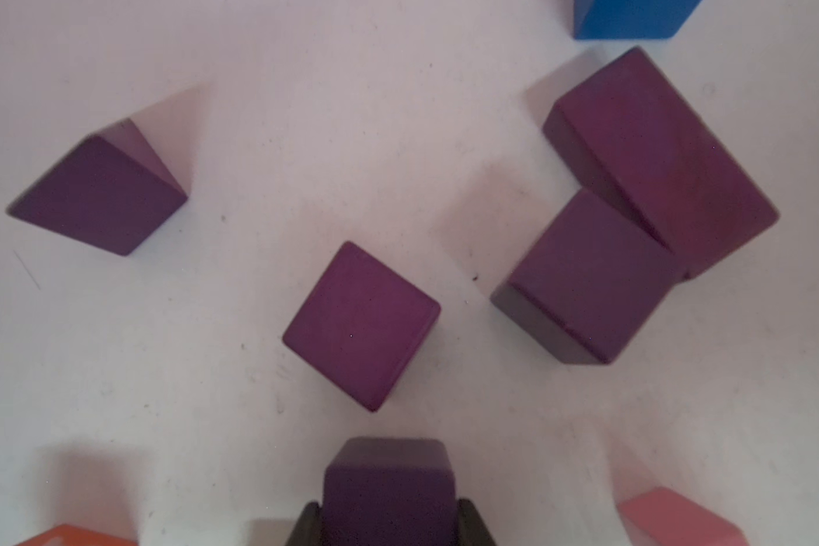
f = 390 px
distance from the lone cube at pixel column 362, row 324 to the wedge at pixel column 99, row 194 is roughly 8.8 cm
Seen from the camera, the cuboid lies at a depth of 10.8 cm.
